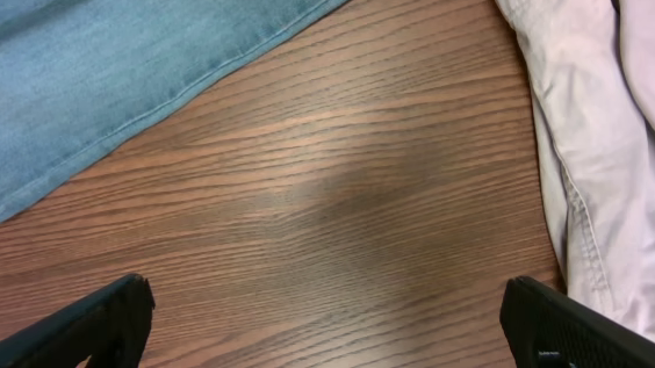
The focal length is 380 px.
Input: The denim at column 103, row 30 is where the beige garment at column 612, row 56 has to end up. Which way does it move, left or right? Answer in JSON.
Output: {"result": "left"}
Input: Should the gripper go up or down in the frame to retreat from the beige garment at column 612, row 56? Answer in JSON.
Output: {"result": "down"}
Input: Is a 4.6 inches forward movement of the gripper going to undershoot the denim at column 103, row 30 with the fingertips? Answer in JSON.
Output: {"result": true}
Input: Is the gripper's fingertip position short of the beige garment at column 612, row 56 after moving 20 inches forward? Answer in JSON.
Output: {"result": false}
